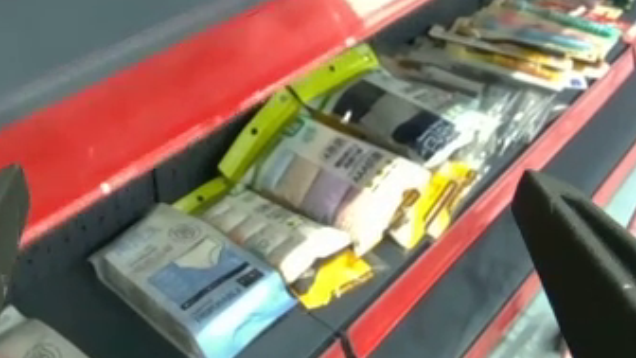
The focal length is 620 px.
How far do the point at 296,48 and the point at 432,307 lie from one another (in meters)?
0.944

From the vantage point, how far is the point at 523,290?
127.3 cm

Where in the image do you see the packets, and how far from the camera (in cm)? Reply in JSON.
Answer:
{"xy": [334, 177], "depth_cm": 76.2}

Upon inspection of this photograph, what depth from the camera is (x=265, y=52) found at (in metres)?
0.303

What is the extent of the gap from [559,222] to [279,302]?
556 mm

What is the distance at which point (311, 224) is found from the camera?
72.3cm

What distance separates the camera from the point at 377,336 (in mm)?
699

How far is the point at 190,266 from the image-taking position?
65.4 cm

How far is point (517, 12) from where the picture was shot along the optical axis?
1233 millimetres

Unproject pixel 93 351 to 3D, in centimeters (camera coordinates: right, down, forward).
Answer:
(-23.3, 18.0, 61.1)

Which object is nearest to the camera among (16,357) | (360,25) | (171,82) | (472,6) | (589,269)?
(589,269)

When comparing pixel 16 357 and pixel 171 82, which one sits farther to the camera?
pixel 16 357

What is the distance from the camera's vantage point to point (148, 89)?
0.834ft

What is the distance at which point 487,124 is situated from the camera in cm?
83.4

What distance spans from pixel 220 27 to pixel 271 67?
3.7 centimetres

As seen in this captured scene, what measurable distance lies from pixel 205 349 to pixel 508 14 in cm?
91.0

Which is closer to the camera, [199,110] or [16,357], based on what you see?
[199,110]

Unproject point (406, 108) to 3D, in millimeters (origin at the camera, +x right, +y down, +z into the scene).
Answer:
(107, -86, 812)
